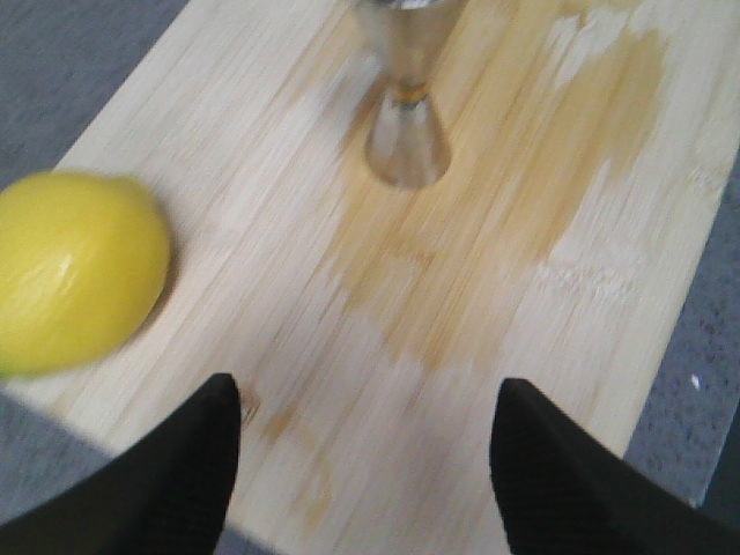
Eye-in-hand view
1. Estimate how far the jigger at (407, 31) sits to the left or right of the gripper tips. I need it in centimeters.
right 1.3 cm
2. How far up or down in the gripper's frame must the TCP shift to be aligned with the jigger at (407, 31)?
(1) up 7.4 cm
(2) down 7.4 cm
1
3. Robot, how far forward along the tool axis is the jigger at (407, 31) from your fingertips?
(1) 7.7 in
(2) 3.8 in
2
